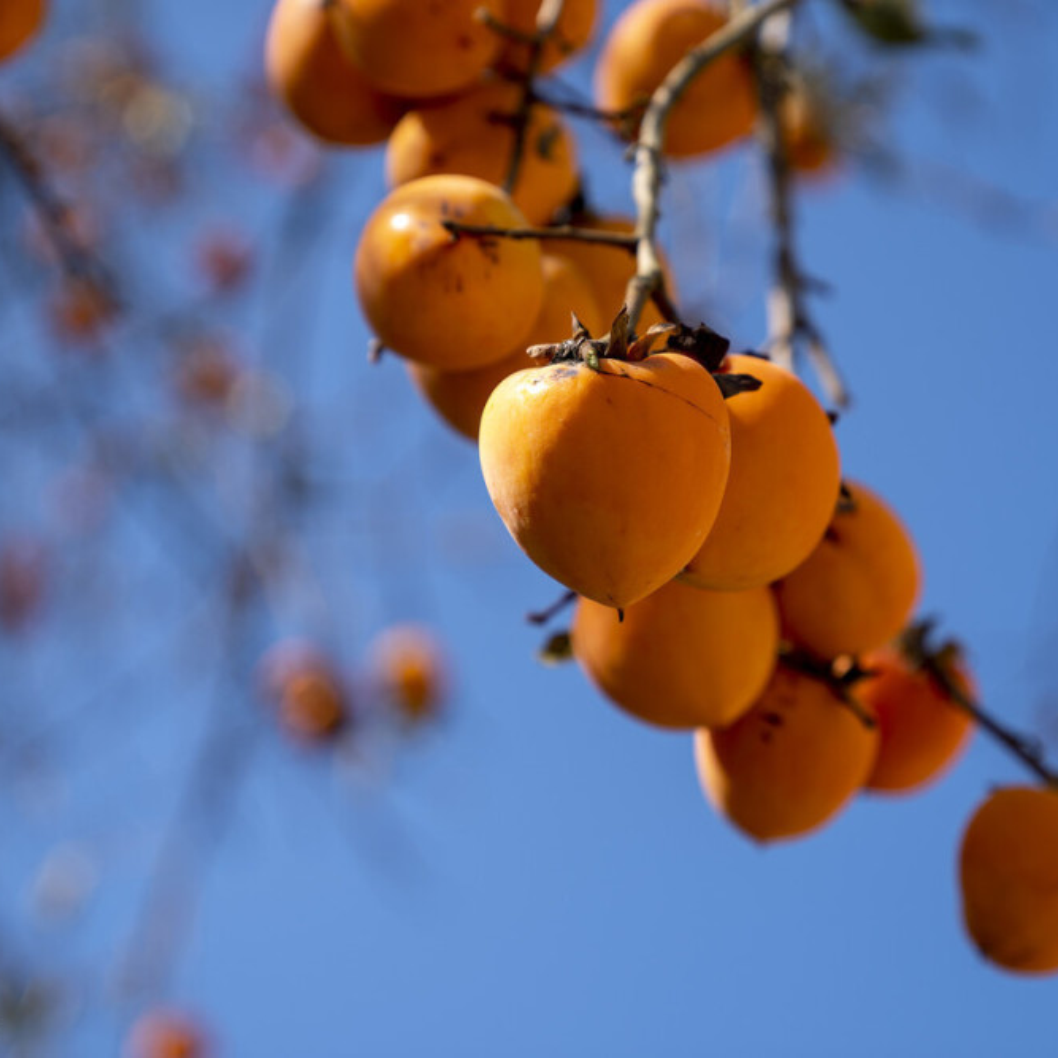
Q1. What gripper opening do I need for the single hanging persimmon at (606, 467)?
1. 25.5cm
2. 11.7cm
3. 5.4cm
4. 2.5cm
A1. 3.

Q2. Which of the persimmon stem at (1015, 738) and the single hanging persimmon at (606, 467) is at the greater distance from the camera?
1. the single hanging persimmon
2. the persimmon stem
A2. 2.

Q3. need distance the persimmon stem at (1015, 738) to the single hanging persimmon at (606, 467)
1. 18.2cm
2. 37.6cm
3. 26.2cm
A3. 1.

